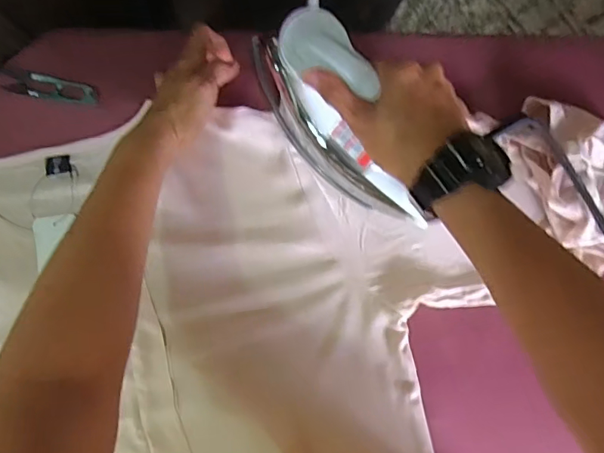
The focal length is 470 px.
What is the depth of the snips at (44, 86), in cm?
48.7
